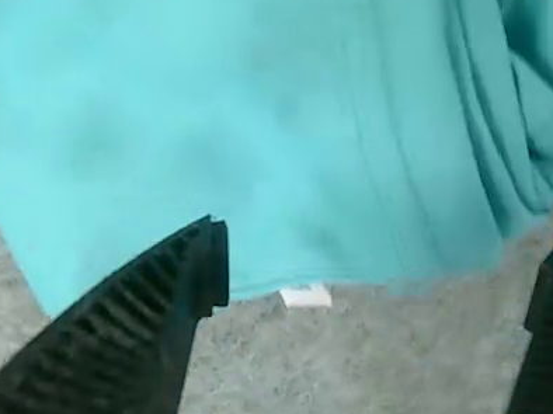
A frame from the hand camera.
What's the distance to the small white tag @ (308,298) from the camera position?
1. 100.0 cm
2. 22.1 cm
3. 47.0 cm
2.
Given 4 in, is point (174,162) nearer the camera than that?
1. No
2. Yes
1.
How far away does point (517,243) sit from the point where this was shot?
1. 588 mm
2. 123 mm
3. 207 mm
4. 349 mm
3.
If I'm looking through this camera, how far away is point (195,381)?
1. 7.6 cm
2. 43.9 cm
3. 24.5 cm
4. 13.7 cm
3.
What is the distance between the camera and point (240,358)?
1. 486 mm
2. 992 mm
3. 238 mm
3.
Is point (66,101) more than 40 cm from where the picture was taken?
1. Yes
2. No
2.
